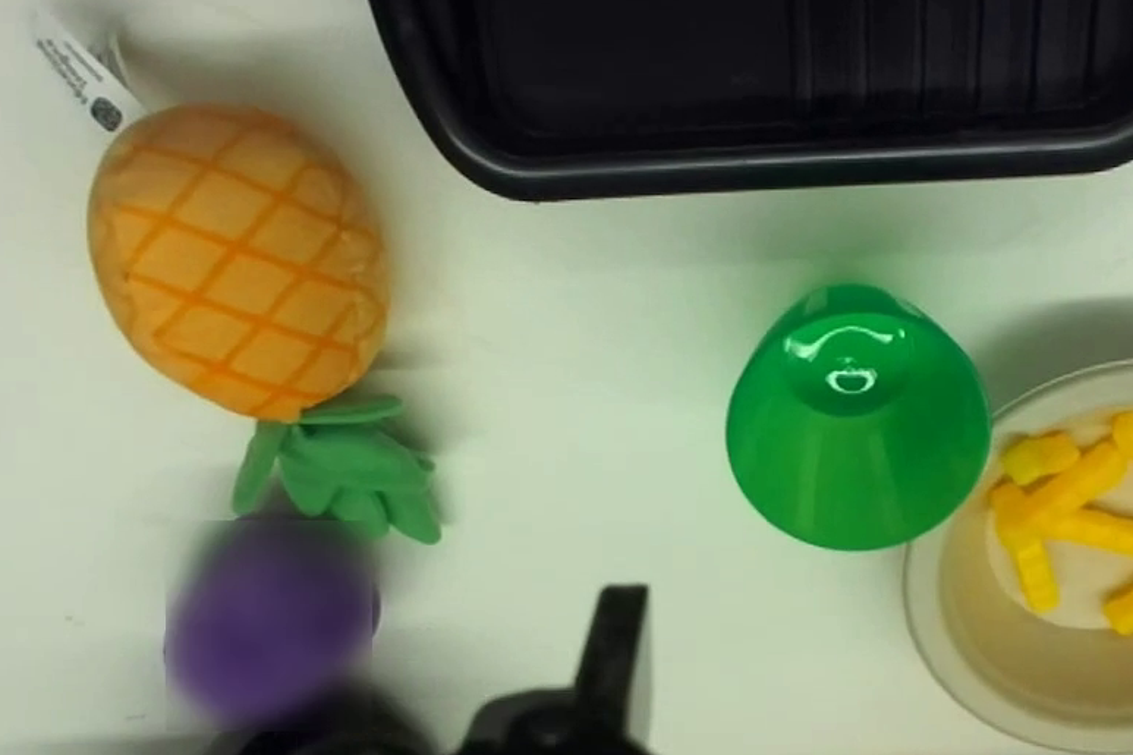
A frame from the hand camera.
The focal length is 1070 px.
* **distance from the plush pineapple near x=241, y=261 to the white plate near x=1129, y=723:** 354 mm.
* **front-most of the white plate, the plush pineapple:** The plush pineapple.
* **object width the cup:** 78 mm.
